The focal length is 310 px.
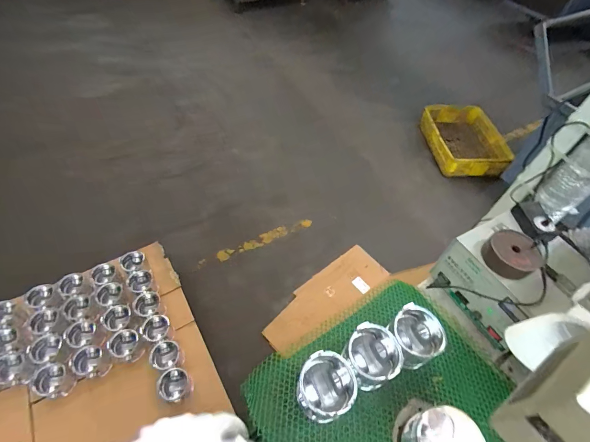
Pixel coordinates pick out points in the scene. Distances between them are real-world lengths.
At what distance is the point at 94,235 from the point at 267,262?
89.3 cm

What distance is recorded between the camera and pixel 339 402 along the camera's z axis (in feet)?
1.716

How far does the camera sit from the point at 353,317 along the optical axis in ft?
2.159

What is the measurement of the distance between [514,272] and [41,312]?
4.647ft

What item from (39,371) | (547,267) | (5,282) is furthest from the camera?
(5,282)

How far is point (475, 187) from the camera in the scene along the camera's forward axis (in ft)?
7.084

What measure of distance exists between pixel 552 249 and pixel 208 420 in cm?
68.2

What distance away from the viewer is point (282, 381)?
1.850ft

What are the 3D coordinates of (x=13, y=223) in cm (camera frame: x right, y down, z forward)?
(-139.1, 1.3, 154.9)

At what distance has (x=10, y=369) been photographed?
3.244 ft

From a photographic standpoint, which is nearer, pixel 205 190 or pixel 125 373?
pixel 125 373

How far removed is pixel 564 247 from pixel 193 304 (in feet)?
4.641

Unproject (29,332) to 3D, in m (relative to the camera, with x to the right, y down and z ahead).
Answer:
(-0.897, 0.378, 1.060)

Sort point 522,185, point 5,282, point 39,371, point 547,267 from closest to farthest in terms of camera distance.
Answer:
point 547,267 → point 522,185 → point 39,371 → point 5,282

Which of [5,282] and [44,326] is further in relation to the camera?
[5,282]

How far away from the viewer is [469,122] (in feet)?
7.924

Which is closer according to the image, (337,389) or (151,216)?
(337,389)

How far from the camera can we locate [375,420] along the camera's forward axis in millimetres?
536

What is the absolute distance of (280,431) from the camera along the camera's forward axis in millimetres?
518

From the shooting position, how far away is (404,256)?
7.684ft

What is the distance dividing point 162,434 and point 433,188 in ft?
7.633

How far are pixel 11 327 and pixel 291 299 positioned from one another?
1039 mm

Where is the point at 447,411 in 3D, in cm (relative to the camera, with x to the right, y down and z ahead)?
(22.1, 27.7, 45.4)
